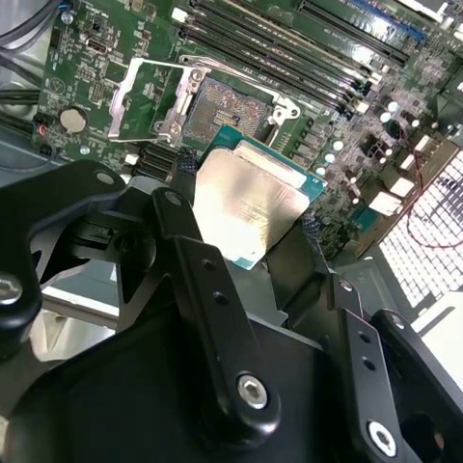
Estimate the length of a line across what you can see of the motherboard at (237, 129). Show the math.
Real span ≈ 32.3 cm
Endpoints: (37, 129), (438, 129)
Apparent span = 438 - 37 = 401 px
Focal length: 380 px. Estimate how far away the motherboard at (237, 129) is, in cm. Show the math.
Depth = focal length × real span / apparent span = 380 × 32.3 / 401 = 30.6 cm
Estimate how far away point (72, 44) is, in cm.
28.0
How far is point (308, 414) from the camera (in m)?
0.073
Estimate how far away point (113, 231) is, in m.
0.103
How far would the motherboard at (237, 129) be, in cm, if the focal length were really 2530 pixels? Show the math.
Depth = focal length × real span / apparent span = 2530 × 32.3 / 401 = 203.8 cm
